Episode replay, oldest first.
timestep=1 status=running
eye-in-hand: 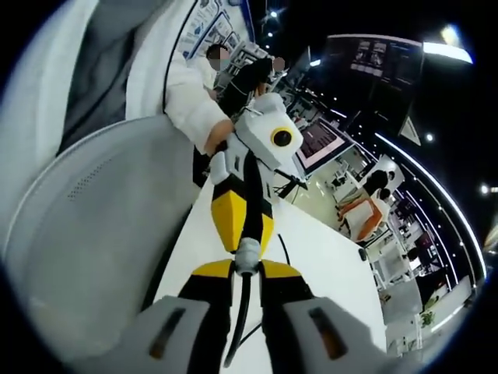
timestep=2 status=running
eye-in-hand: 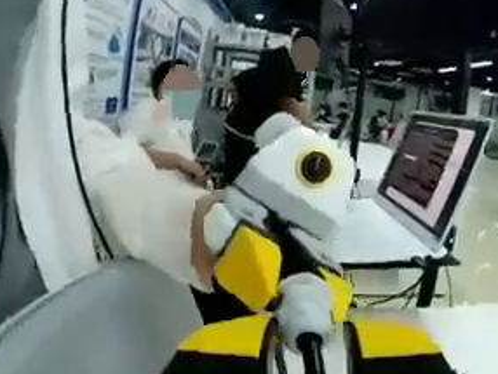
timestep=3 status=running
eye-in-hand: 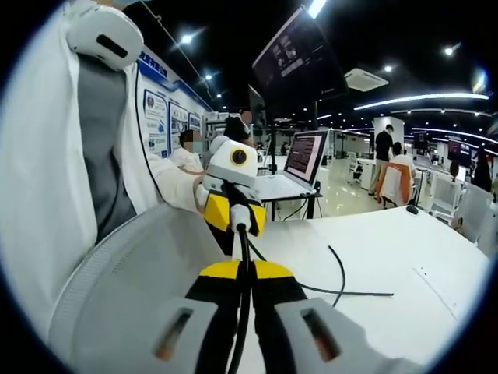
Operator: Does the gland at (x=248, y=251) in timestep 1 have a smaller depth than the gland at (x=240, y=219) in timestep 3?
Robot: yes
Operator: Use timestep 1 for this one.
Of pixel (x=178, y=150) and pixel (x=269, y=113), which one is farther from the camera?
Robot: pixel (x=178, y=150)
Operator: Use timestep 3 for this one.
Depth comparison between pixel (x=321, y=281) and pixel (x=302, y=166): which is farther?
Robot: pixel (x=302, y=166)
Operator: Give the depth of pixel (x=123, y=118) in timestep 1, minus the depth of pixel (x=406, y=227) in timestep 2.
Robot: -517 mm
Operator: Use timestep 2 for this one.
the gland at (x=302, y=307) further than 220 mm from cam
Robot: no
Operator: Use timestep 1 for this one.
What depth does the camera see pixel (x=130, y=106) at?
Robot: 160 mm
